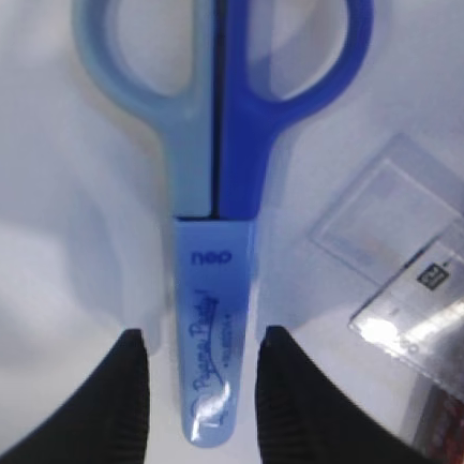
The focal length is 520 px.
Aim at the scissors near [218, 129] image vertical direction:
Up.
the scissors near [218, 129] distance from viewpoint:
4.0 in.
